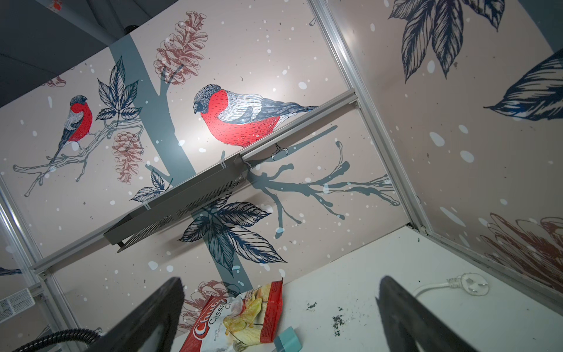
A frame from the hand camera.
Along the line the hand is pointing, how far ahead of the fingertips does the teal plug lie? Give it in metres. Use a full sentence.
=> Only counting the approach direction, the teal plug is forward of the fingertip plane by 0.157 m.
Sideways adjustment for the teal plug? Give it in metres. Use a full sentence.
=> The left/right gap between the gripper fingers and the teal plug measures 0.014 m right.
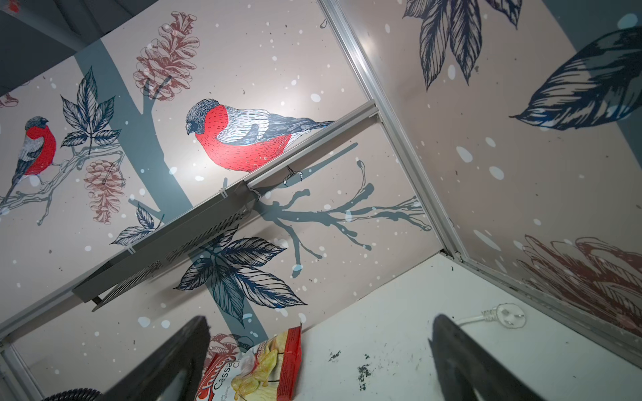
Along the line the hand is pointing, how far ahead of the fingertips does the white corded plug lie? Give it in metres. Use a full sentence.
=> Only counting the approach direction, the white corded plug is forward of the fingertip plane by 0.161 m.
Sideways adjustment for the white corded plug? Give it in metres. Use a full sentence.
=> The left/right gap between the gripper fingers and the white corded plug measures 0.281 m right.
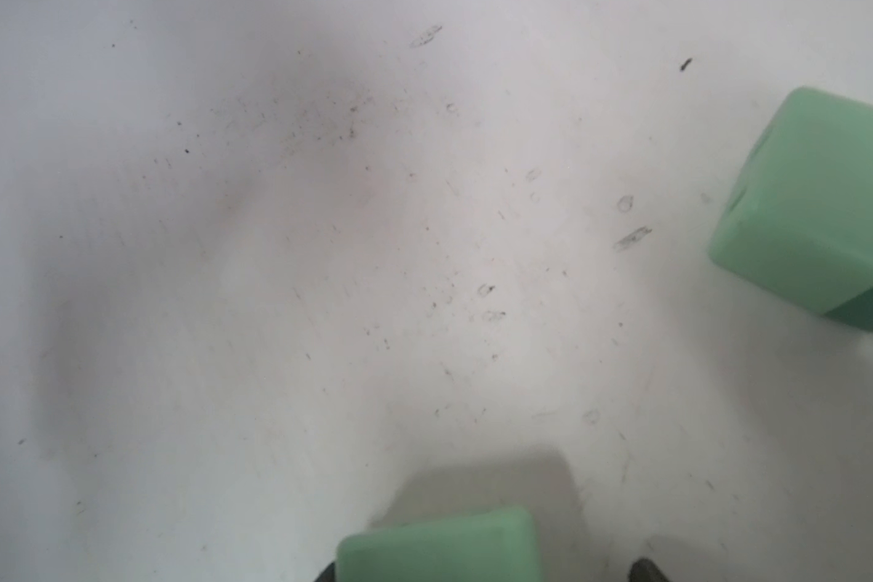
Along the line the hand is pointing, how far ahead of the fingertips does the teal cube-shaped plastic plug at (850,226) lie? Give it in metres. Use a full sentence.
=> Only counting the approach direction, the teal cube-shaped plastic plug at (850,226) is forward of the fingertip plane by 0.029 m.
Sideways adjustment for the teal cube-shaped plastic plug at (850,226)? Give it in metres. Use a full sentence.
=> The left/right gap between the gripper fingers and the teal cube-shaped plastic plug at (850,226) measures 0.080 m right.
